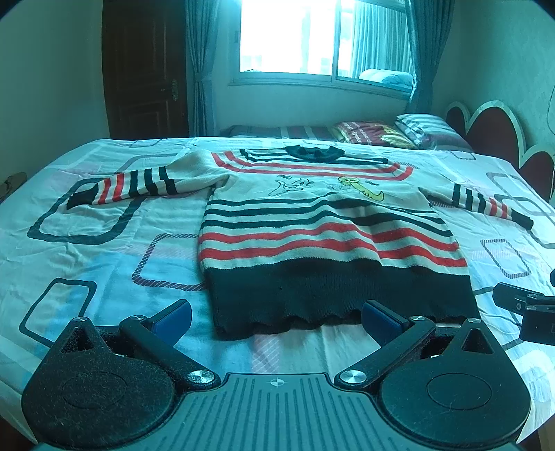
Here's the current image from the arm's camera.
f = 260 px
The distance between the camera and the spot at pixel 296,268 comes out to 328mm.
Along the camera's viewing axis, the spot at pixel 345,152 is 712mm out.
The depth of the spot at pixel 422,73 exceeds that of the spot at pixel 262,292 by 1382mm.
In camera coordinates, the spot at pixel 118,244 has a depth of 355mm.
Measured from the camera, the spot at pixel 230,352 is 239mm away.
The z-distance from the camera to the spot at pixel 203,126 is 1871mm.
